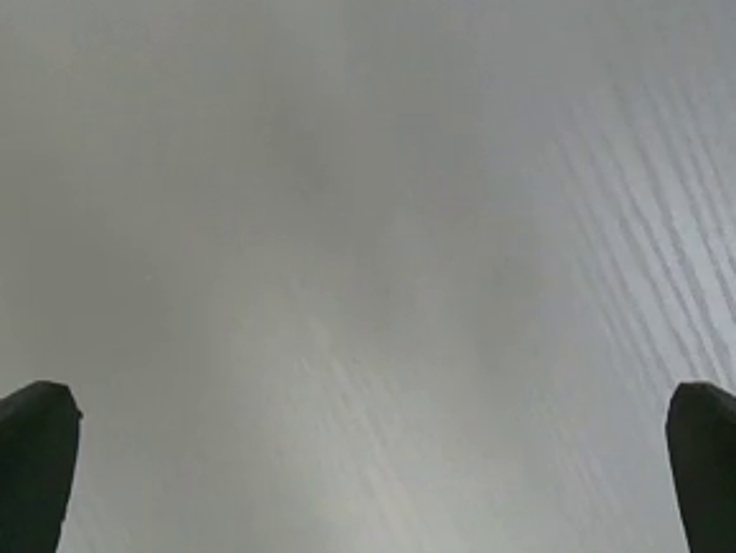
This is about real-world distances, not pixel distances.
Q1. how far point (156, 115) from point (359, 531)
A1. It's about 14.1 centimetres.

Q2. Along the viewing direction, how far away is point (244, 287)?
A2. Around 30.4 centimetres.

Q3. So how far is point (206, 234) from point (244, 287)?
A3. My estimate is 2.0 centimetres.

